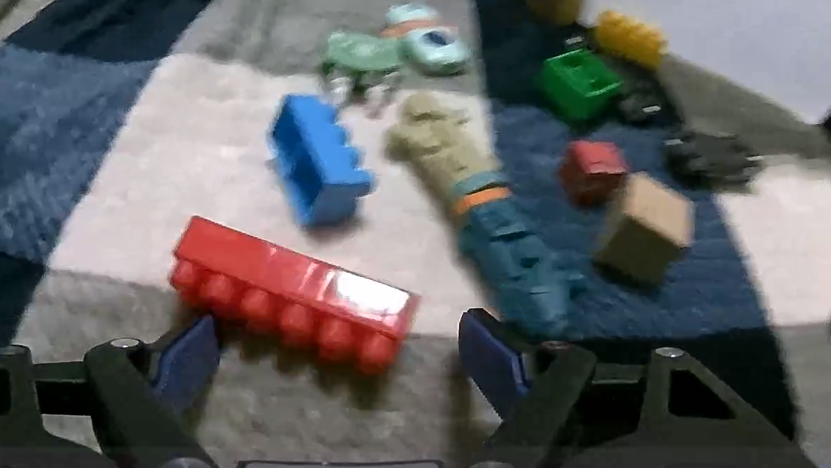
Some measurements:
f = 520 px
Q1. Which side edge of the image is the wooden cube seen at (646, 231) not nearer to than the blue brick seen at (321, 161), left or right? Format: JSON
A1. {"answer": "left"}

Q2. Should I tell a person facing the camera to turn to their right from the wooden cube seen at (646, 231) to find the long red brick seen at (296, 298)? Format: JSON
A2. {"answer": "yes"}

